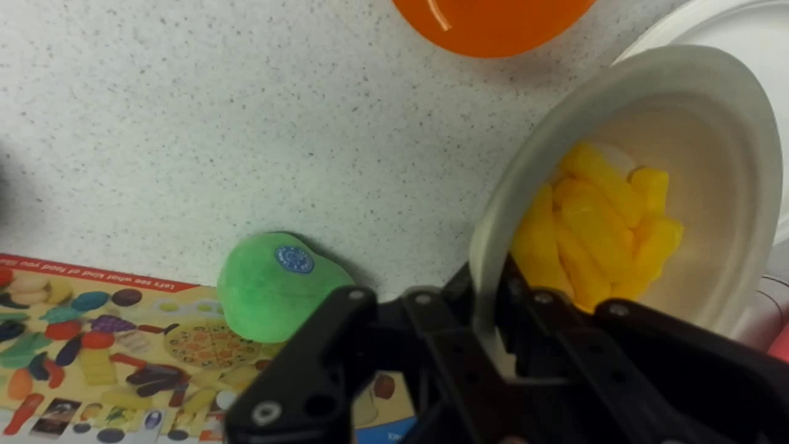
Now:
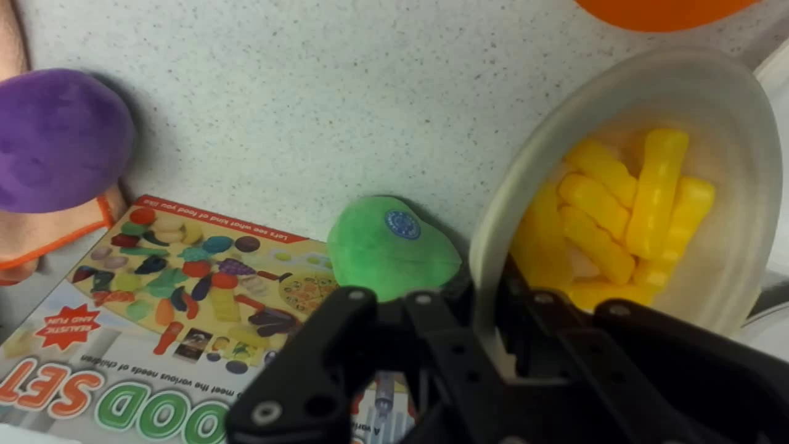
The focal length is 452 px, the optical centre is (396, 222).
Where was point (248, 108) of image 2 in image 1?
[118, 150]
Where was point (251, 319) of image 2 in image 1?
[130, 379]
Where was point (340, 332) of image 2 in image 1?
on the gripper
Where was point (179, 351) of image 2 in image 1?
[37, 427]
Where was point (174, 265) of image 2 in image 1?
[35, 329]
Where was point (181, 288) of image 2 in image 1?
[43, 355]
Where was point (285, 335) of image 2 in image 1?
[170, 392]
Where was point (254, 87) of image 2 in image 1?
[123, 127]
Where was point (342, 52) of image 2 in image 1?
[216, 88]
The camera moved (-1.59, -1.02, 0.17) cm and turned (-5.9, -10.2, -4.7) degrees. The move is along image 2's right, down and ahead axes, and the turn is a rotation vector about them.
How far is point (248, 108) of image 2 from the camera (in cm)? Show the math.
Same point in image 1: (118, 150)
Lens distortion: small
Without the rotation = (118, 150) rotated by (5.9, 10.2, 4.7) degrees = (222, 91)
Shift in x = 222 - 248 = -26 px
Pixels from centre = 222 - 396 = -174 px
Depth = (focal length * move right - pixels from centre * move ahead) / shift = (452 * (-1.59) - (-174) * 0.17) / (-26) = (-718.68 - (-29.58)) / (-26) = -689.1 / (-26) = 26.5 cm
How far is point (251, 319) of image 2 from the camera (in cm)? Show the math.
Same point in image 1: (130, 379)
Lens distortion: small
Without the rotation = (130, 379) rotated by (5.9, 10.2, 4.7) degrees = (226, 301)
Shift in x = 226 - 251 = -25 px
Pixels from centre = 226 - 396 = -170 px
Depth = (focal length * move right - pixels from centre * move ahead) / shift = (452 * (-1.59) - (-170) * 0.17) / (-25) = (-718.68 - (-28.9)) / (-25) = -689.78 / (-25) = 27.6 cm
